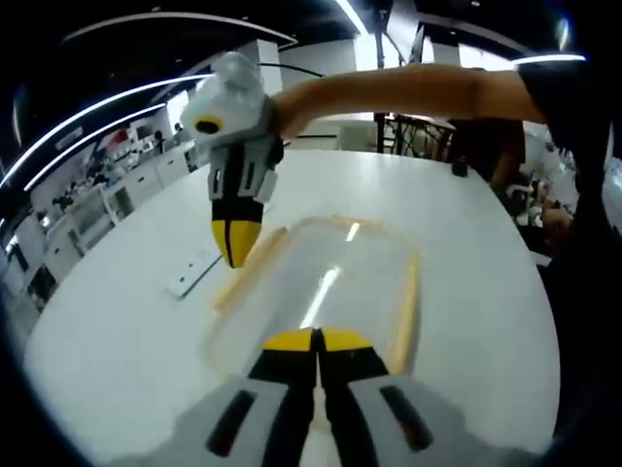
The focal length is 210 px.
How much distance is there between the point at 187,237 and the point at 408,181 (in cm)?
56.3

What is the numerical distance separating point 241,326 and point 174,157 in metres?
2.393

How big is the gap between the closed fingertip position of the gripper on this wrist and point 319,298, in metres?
0.124

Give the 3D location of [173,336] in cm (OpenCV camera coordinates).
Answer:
(-18.7, 13.7, 19.8)

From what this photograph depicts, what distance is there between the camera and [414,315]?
0.205 meters

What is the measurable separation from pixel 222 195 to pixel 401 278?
0.242 m

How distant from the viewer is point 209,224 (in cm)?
41.2

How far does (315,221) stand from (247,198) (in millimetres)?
207

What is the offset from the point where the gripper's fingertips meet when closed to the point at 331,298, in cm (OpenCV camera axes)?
(2.4, 3.0, 11.8)

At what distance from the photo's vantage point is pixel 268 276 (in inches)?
11.03

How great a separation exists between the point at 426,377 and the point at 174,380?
276 mm

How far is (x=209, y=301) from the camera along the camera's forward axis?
247 millimetres

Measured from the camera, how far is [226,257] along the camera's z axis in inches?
7.58

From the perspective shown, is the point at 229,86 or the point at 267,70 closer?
the point at 229,86

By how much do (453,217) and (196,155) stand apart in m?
2.629

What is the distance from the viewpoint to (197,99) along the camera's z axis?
0.129m

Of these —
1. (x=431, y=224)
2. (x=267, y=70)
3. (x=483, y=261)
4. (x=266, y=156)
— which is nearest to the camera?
(x=266, y=156)

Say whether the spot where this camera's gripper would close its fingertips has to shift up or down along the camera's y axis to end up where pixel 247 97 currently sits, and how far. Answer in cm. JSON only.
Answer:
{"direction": "up", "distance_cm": 16.9}

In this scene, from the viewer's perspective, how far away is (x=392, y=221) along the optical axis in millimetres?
359

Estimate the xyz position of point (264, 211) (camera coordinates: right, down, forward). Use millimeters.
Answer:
(-106, -45, 428)

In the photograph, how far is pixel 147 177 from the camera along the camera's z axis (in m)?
1.542

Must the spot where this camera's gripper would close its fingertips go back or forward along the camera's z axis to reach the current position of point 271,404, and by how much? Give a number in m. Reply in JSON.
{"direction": "back", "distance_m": 0.080}

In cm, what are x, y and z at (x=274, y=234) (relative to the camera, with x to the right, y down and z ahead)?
(-7.0, 0.4, 35.8)

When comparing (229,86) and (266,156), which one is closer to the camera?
(229,86)

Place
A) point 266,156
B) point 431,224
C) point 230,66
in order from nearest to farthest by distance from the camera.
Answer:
1. point 230,66
2. point 266,156
3. point 431,224

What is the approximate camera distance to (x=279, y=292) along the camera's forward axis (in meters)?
0.257

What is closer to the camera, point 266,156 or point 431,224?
point 266,156
